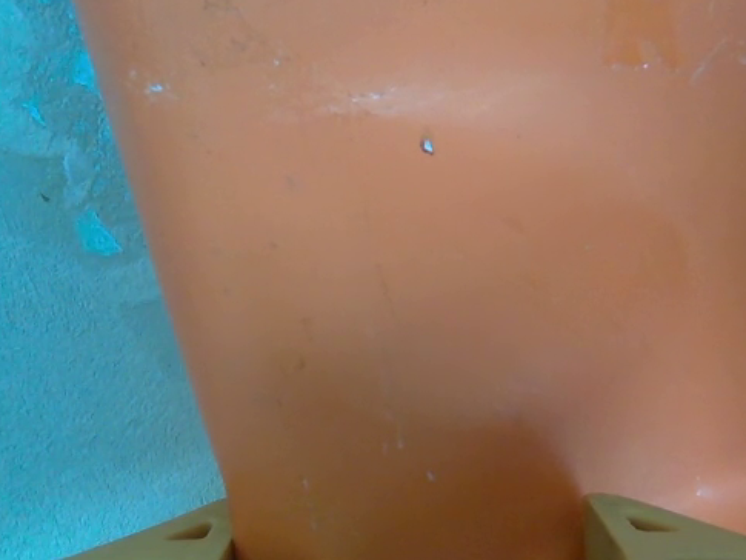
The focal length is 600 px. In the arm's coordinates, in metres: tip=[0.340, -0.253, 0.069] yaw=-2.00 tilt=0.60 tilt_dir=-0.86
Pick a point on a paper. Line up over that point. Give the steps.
Paper: pixel (436, 280)
Spot straight below the gripper: (418, 525)
Gap right in the picture ≈ -0.003 m
Gap up in the picture ≈ 0.036 m
Picture right, in the arm's axes = (cos(yaw), sin(yaw)) = (cos(-2.00), sin(-2.00)) = (-0.416, -0.909)
Picture up, in the arm's axes = (-sin(yaw), cos(yaw)) = (0.909, -0.416)
Move = gap right × picture right + gap up × picture up = -0.003 × (-0.416, -0.909) + 0.036 × (0.909, -0.416) = (0.034, -0.012) m
New position = tip + move = (0.340, -0.253) + (0.034, -0.012) = (0.374, -0.265) m
Distance to move = √(0.034² + (-0.012)²) = 0.036 m
Lined up before the move (within 0.02 m)? 0.036 ≥ 0.02, so no
